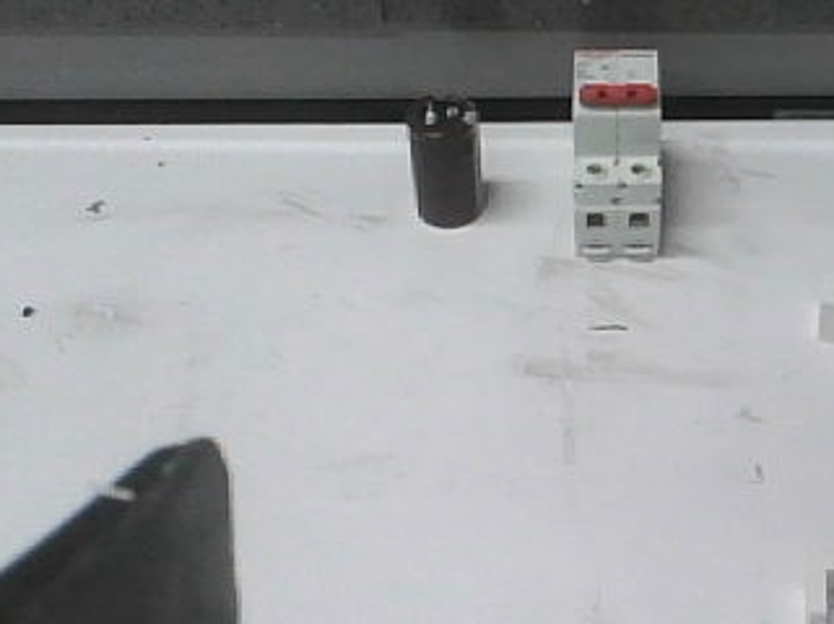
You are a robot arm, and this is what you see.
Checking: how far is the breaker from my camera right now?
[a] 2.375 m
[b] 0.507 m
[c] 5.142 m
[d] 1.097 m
[b] 0.507 m
